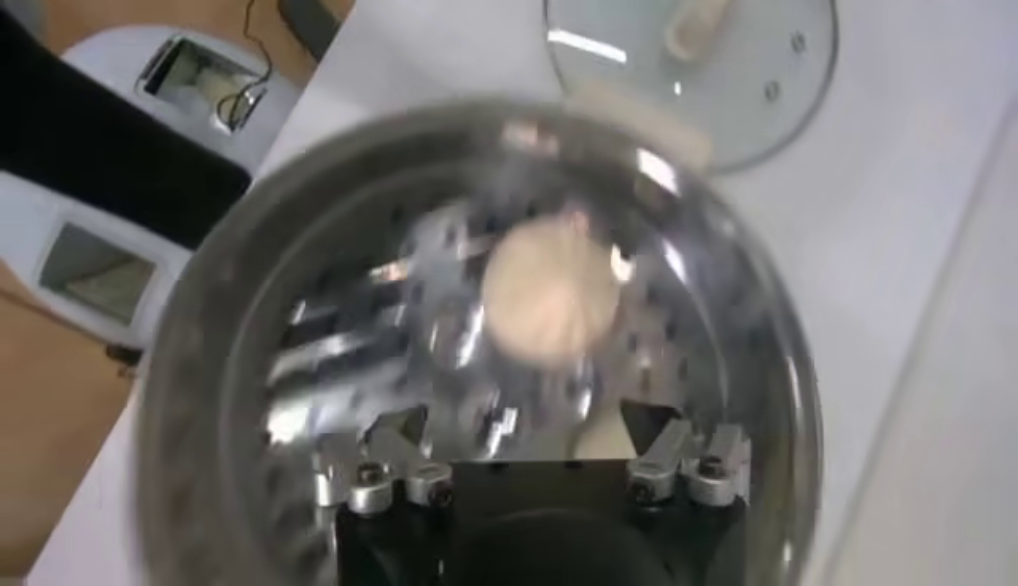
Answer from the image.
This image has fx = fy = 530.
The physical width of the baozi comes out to 7.2 cm.
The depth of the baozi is 26.6 cm.
